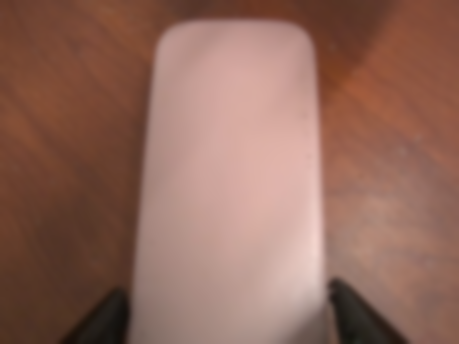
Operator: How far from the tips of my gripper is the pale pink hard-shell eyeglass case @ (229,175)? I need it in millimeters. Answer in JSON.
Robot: {"estimate_mm": 42}
